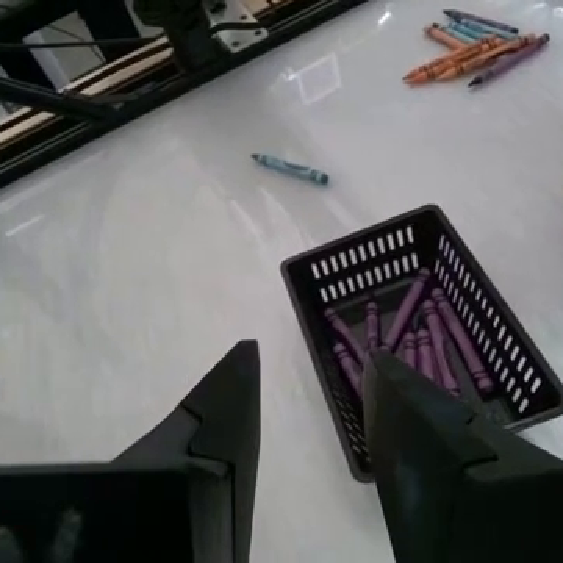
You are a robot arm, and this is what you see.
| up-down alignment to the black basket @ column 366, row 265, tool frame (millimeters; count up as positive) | -57 |
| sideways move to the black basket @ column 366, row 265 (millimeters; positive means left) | -61 |
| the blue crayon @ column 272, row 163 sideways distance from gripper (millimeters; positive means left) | +4 |
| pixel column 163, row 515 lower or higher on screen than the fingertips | lower |
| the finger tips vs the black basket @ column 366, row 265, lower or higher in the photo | lower |
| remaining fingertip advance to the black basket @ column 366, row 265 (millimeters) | 243 |
